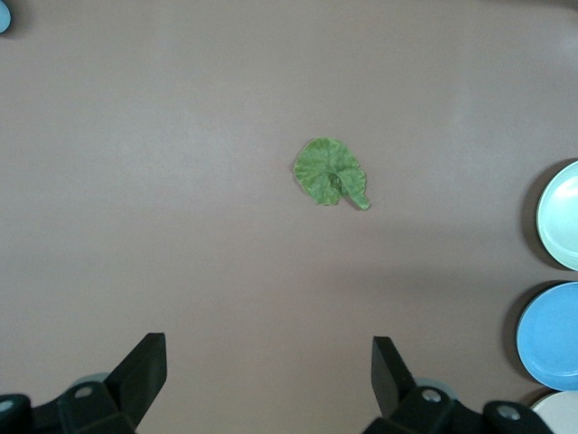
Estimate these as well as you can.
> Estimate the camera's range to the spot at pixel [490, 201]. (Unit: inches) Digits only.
24.0
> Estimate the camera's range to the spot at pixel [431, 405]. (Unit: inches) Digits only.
4.0
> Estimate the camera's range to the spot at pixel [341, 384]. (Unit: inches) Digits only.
25.2
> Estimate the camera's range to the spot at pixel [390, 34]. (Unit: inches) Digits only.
23.2
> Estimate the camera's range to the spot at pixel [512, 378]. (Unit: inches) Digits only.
25.0
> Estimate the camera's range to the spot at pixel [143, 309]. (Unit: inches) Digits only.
25.1
